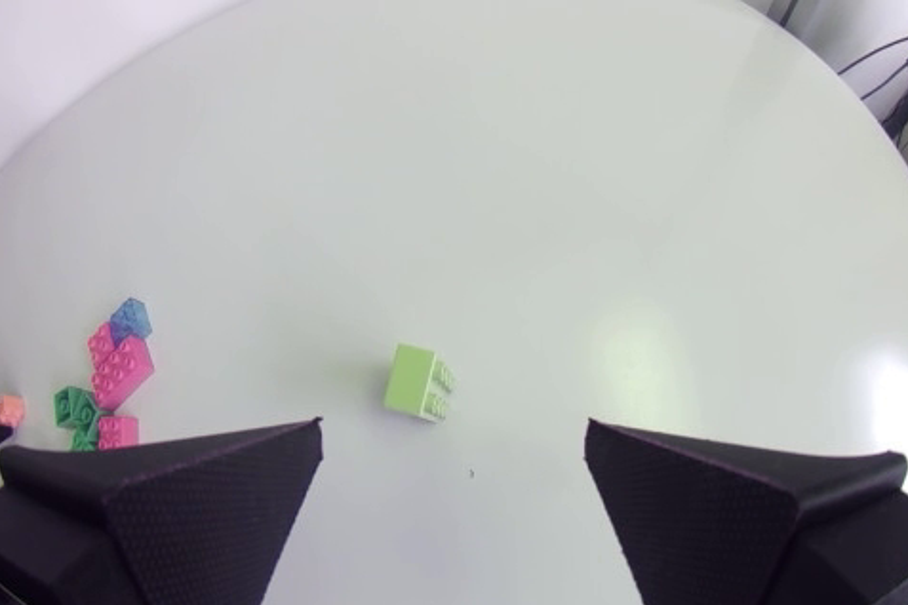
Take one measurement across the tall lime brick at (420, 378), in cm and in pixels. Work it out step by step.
Real size ≈ 3.1 cm
Edge pixels: (412, 415), (428, 350)
Size in the image = √((428 − 412)² + (415 − 350)²) = 67 px
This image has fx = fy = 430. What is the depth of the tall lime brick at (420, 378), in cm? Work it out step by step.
Distance from the camera = focal length × real size ÷ size in the image = 430 × 3.1 ÷ 67 = 19.9 cm
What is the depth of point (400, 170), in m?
0.306
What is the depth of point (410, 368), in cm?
20.0
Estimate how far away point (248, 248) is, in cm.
30.1
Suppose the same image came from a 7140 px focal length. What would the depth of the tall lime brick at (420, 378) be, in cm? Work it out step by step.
Distance from the camera = focal length × real size ÷ size in the image = 7140 × 3.1 ÷ 67 = 330.4 cm
